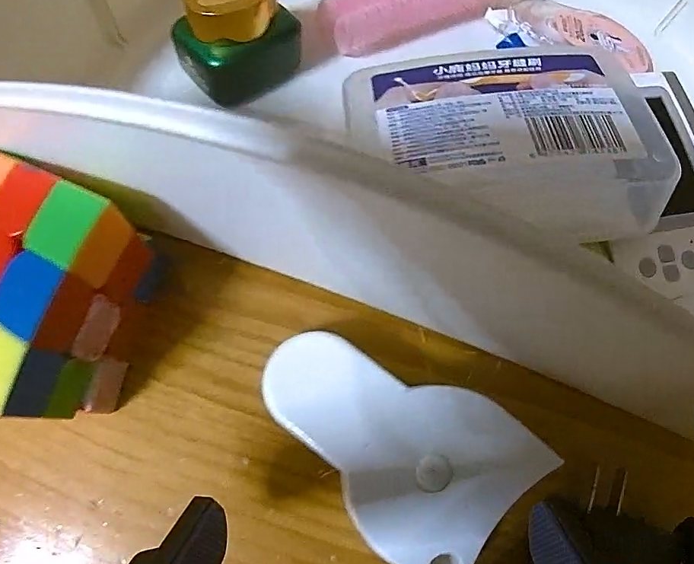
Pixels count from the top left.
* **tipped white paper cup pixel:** Not in the image
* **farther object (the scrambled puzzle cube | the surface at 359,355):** surface at 359,355
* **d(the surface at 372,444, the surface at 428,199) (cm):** 7.5
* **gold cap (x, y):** 230,4
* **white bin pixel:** 448,267
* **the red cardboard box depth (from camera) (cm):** Not visible
